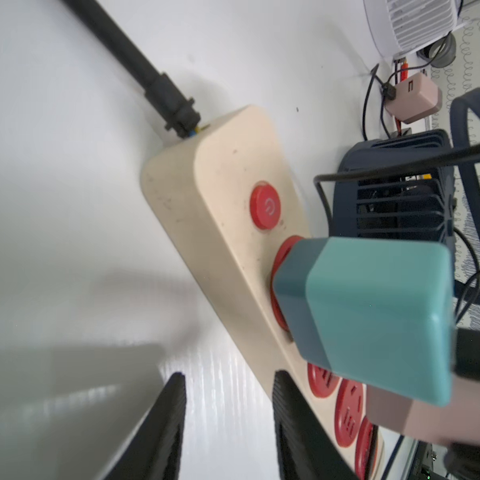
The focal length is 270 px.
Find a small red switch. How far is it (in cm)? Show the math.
Pixel: (265, 202)
Edge pixels: (265, 182), (265, 229)
Apparent span = 229 − 182 = 47 px
True span ≈ 1.5 cm
Distance = focal length × true span / apparent span = 270 × 1.5 / 47 = 8.6 cm
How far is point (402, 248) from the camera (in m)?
0.07
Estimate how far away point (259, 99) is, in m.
0.14
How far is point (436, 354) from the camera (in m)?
0.07
